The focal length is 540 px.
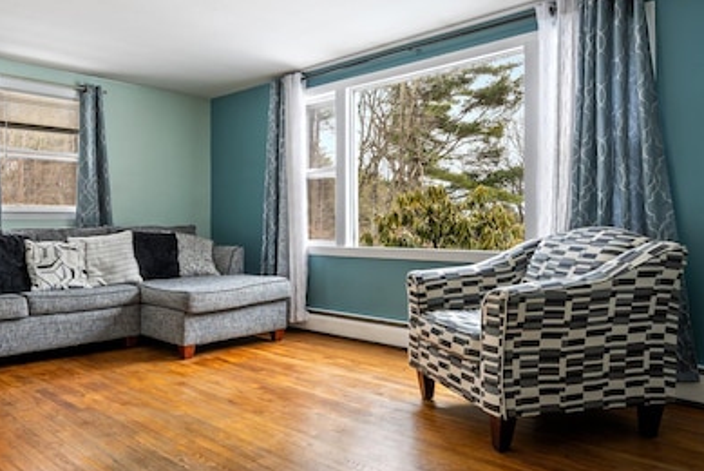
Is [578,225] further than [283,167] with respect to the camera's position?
No

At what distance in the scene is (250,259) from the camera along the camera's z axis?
5141 mm

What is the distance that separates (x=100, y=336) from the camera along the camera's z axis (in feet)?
11.8

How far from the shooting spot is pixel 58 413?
2.37m

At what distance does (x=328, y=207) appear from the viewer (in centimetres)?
468

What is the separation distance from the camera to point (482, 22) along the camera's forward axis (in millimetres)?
3641

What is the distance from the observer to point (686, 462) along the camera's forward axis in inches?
85.5

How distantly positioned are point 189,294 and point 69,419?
129 centimetres

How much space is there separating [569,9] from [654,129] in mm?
830

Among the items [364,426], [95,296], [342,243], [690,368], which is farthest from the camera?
[342,243]

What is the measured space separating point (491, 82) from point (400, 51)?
688 millimetres

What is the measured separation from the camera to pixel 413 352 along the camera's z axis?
111 inches

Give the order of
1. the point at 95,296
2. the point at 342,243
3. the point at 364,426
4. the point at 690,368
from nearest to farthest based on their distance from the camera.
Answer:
1. the point at 364,426
2. the point at 690,368
3. the point at 95,296
4. the point at 342,243

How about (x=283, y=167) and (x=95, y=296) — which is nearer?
(x=95, y=296)

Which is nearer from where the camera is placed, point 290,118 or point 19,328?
point 19,328

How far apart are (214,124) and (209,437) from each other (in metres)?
3.96

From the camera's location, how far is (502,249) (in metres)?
3.71

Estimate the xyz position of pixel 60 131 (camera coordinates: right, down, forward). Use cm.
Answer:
(-248, -89, 435)

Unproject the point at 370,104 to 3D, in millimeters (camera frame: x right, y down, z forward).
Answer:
(125, -1057, 4458)

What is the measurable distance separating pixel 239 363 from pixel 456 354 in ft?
5.30

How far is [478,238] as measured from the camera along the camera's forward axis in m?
3.87

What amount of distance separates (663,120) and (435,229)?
1533 millimetres

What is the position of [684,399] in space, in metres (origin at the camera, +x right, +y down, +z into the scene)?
(1.66, 0.83, 2.94)
